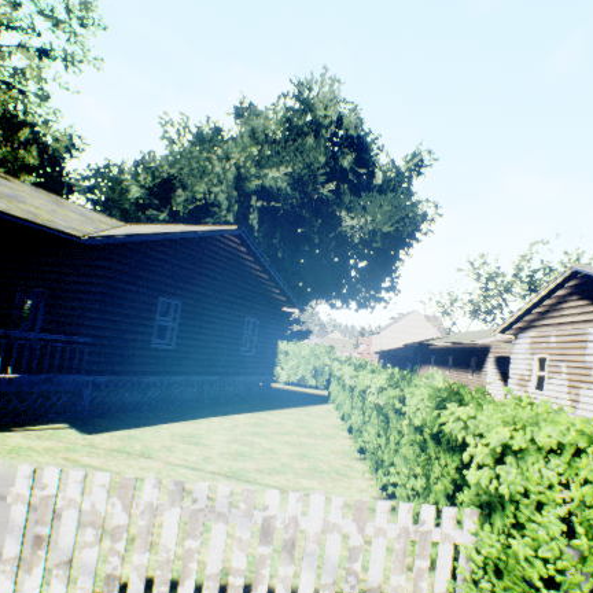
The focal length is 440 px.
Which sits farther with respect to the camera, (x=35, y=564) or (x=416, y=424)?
(x=416, y=424)

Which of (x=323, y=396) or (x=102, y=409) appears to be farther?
(x=323, y=396)

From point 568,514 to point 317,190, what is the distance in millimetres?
38423

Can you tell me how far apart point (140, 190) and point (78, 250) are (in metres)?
29.2

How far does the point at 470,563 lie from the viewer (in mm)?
3317

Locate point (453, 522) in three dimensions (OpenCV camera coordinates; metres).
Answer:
(1.36, 1.95, 3.54)

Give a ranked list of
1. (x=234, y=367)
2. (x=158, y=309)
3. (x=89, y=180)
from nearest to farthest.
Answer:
(x=158, y=309)
(x=234, y=367)
(x=89, y=180)

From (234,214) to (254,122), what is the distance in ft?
35.6

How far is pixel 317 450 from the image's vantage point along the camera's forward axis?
10.9 metres

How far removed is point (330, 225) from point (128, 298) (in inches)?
1195

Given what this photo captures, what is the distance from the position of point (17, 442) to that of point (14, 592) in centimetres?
636

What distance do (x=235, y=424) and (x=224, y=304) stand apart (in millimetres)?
5501

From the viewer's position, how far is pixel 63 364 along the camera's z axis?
1269cm

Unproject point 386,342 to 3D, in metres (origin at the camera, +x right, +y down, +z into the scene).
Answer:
(14.74, 7.48, 69.52)

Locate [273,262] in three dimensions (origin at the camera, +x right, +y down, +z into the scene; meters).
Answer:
(-1.87, -3.01, 41.06)

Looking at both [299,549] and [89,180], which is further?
[89,180]

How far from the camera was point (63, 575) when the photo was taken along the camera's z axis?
357cm

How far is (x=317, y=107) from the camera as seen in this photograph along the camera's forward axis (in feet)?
145

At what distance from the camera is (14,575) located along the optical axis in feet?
11.8

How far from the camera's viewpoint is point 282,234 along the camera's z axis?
35999mm

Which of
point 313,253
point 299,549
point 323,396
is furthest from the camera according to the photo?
point 313,253

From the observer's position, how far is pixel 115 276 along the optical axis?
42.3 ft

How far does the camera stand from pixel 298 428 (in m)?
13.7
